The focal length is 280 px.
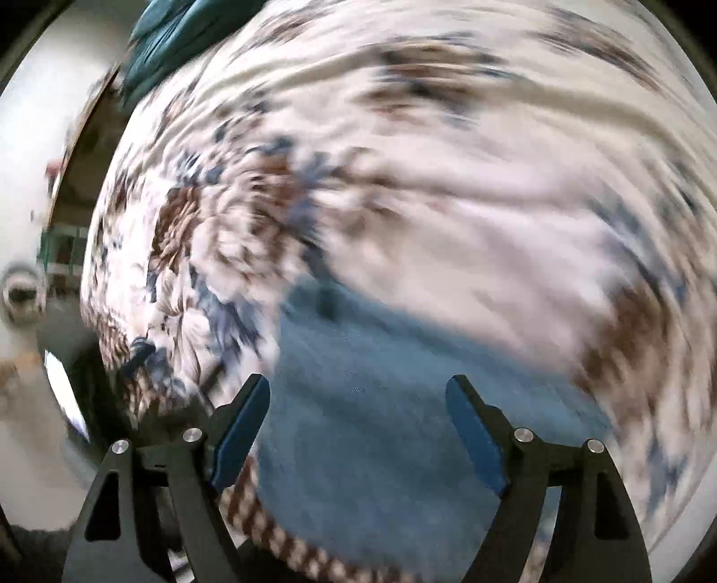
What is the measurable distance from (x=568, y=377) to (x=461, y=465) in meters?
0.08

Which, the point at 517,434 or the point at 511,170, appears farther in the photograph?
the point at 511,170

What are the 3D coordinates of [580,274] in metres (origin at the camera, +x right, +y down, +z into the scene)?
(0.114, -0.015, 0.104)

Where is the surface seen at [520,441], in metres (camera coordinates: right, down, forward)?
(0.050, 0.041, 0.064)

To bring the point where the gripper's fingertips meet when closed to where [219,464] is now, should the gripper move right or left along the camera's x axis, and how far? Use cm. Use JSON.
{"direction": "left", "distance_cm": 3.9}

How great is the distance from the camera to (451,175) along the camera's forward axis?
0.429ft

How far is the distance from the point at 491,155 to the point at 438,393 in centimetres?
13.3

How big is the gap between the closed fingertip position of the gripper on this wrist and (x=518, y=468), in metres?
0.09

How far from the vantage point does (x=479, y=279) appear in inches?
5.14

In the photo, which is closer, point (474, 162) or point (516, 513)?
point (516, 513)

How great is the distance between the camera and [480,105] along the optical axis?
0.396 ft

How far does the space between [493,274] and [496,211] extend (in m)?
0.03

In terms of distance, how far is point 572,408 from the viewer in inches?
4.09

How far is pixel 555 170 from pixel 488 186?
0.04 m

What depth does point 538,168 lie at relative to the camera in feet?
0.36

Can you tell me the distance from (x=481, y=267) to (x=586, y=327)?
67 millimetres

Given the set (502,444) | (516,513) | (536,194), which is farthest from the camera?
(536,194)

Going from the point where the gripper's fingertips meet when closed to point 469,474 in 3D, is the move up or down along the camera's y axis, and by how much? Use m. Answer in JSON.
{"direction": "down", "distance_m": 0.059}

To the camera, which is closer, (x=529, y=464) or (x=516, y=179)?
(x=529, y=464)

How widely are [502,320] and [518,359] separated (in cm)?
2.2

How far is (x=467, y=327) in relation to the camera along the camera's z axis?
133mm

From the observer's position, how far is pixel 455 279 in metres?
0.14

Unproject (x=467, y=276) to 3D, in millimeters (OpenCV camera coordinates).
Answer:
(58, -15, 133)

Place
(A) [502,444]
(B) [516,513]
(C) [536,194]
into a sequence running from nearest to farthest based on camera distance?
1. (B) [516,513]
2. (A) [502,444]
3. (C) [536,194]

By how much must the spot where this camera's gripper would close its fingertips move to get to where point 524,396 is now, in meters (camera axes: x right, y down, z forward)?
(0.086, 0.010, -0.013)

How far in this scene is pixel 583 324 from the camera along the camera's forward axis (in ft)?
0.34

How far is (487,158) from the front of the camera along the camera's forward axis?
122 millimetres
